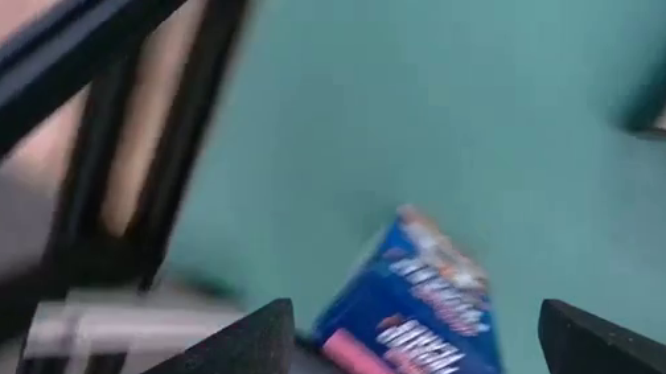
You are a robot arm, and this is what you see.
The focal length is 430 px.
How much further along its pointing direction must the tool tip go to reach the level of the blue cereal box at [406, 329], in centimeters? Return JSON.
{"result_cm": 5.3}

